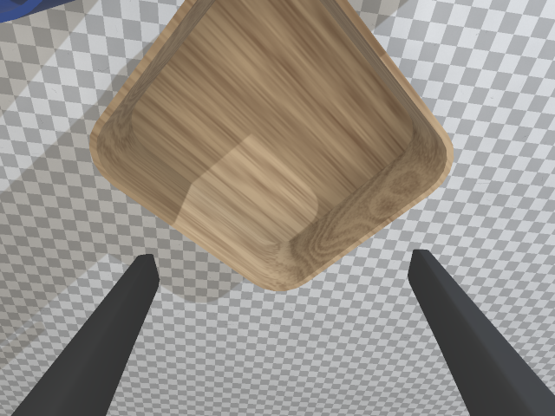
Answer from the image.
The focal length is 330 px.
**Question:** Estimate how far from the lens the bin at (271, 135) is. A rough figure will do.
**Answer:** around 10 in

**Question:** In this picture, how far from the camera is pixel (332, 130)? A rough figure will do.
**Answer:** around 9 in

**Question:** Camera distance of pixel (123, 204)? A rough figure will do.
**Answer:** around 11 in

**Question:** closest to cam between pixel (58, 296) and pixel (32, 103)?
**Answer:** pixel (32, 103)

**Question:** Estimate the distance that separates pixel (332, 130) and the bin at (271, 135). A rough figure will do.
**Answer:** around 2 in

